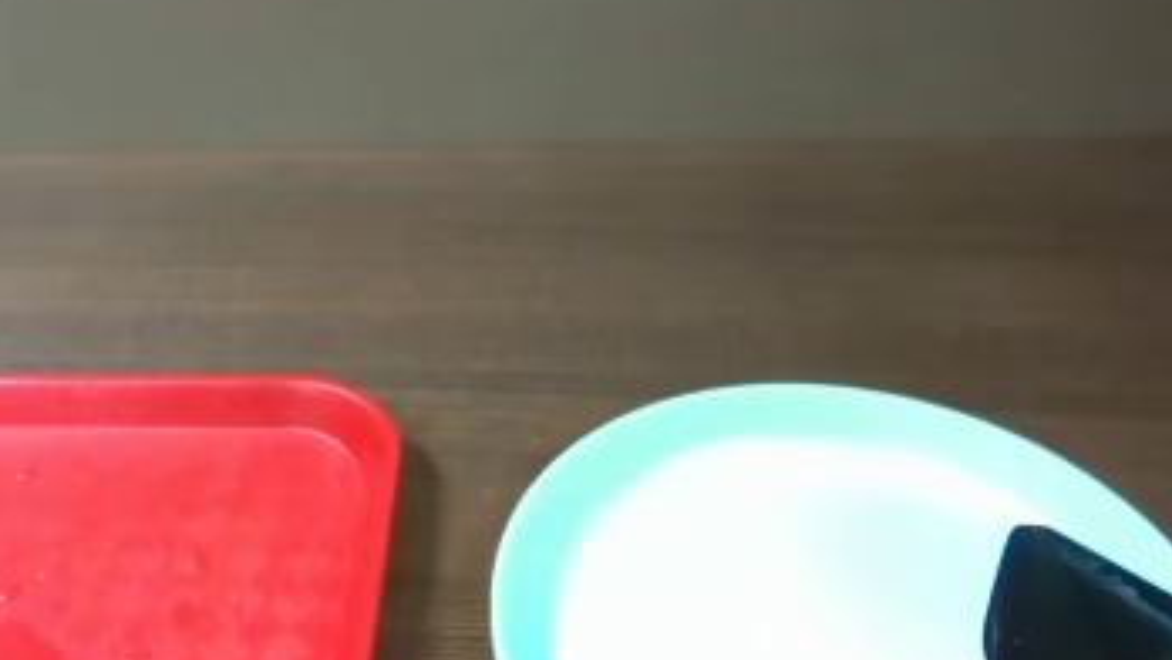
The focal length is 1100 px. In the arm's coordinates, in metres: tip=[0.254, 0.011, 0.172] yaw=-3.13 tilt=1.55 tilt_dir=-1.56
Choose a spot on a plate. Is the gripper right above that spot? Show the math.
Plate: at (813, 584)
Where the gripper would land: below the image
Offset right in the image ≈ 0.096 m
Offset up in the image ≈ 0.170 m
Image right, in the arm's axes = (cos(yaw), sin(yaw)) = (cos(-3.13), sin(-3.13)) = (-1.000, -0.012)
Image up, in the arm's axes = (-sin(yaw), cos(yaw)) = (0.012, -1.000)
Move = offset right · image right + offset up · image up = 0.096 · (-1.000, -0.012) + 0.170 · (0.012, -1.000) = (-0.094, -0.171) m
Goal = tip + move = (0.254, 0.011) + (-0.094, -0.171) = (0.160, -0.160) m
Distance to move = √((-0.094)² + (-0.171)²) = 0.195 m
Lined up (within 0.02 m)? 0.195 ≥ 0.02, so no
